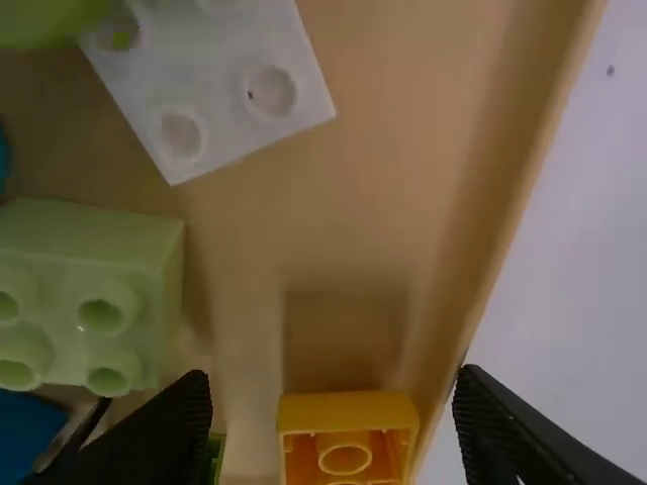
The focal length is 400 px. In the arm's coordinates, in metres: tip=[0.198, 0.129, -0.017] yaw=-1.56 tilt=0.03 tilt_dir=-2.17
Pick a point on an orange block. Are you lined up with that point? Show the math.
Orange block: at (346, 413)
Going straight down, the gripper lands at: (334, 389)
Offset right in the picture ≈ 0.002 m
Offset up in the picture ≈ 0.000 m
Picture right, in the arm's axes = (cos(yaw), sin(yaw)) = (cos(-1.56), sin(-1.56)) = (0.011, -1.000)
Picture up, in the arm's axes = (-sin(yaw), cos(yaw)) = (1.000, 0.011)
Move = offset right · picture right + offset up · picture up = 0.002 · (0.011, -1.000) + 0.000 · (1.000, 0.011) = (0.000, -0.002) m
Goal = tip + move = (0.198, 0.129) + (0.000, -0.002) = (0.198, 0.127) m
Length of the move = √(0.000² + (-0.002)²) = 0.002 m
Lined up (within 0.02 m)? 0.002 < 0.02, so yes
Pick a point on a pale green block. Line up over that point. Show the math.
Pale green block: at (85, 294)
Going straight down, the gripper lands at: (334, 389)
Offset right in the picture ≈ -0.043 m
Offset up in the picture ≈ 0.036 m
Picture right, in the arm's axes = (cos(yaw), sin(yaw)) = (cos(-1.56), sin(-1.56)) = (0.011, -1.000)
Picture up, in the arm's axes = (-sin(yaw), cos(yaw)) = (1.000, 0.011)
Move = offset right · picture right + offset up · picture up = -0.043 · (0.011, -1.000) + 0.036 · (1.000, 0.011) = (0.036, 0.043) m
Goal = tip + move = (0.198, 0.129) + (0.036, 0.043) = (0.234, 0.172) m
Length of the move = √(0.036² + 0.043²) = 0.056 m
Lined up before the move (within 0.02 m)? 0.056 ≥ 0.02, so no
